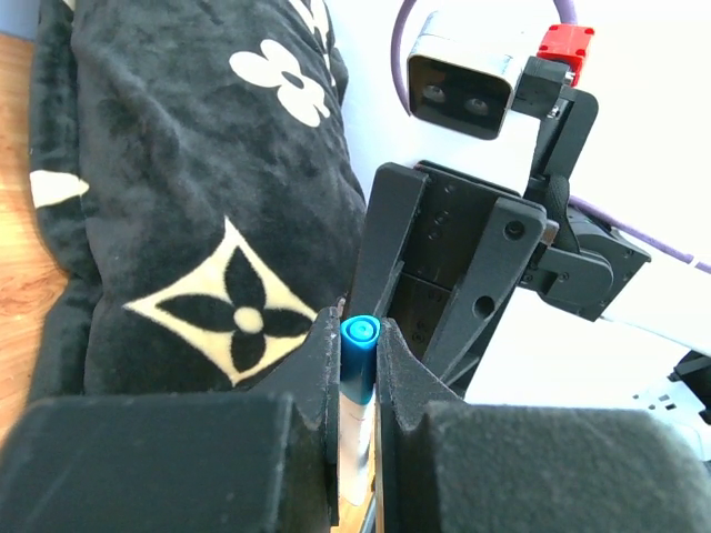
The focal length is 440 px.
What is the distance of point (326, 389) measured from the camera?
8.4cm

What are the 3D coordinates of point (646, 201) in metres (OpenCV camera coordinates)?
(0.411, -0.100, 0.622)

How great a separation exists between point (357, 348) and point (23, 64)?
2.057 ft

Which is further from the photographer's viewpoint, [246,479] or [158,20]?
[158,20]

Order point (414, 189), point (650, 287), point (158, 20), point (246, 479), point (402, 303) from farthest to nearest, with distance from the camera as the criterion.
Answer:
point (158, 20) > point (650, 287) > point (402, 303) > point (414, 189) > point (246, 479)

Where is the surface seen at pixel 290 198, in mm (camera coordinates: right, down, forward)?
(-63, -63, 380)

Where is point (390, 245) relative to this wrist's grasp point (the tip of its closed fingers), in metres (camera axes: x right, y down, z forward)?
(0.012, -0.029, 0.031)

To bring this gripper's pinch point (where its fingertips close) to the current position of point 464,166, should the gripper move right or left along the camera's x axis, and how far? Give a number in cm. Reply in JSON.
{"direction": "right", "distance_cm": 4.4}

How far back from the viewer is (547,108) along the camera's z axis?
16.8 cm

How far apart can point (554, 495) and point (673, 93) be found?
2.404ft

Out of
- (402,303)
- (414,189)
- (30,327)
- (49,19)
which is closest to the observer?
(414,189)

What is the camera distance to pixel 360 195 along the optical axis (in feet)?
1.564

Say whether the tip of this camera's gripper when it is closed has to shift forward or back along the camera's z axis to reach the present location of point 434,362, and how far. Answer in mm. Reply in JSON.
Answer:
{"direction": "forward", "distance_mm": 20}

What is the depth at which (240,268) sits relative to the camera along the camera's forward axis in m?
0.333

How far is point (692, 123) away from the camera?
1.911ft

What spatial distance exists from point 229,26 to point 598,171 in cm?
52.8

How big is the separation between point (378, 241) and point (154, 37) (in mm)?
359

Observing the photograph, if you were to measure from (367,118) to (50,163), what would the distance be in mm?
451

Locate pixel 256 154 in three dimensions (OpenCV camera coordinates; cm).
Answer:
(-9.3, -10.1, 37.9)

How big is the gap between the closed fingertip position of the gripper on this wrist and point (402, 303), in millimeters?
62

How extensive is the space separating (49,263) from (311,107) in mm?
280

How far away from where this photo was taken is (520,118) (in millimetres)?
174

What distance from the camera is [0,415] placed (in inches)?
10.94

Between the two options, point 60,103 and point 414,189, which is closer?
point 414,189

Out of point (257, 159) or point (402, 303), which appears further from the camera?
point (257, 159)

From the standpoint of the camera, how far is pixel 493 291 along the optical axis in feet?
0.564

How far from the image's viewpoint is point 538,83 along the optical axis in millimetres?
159
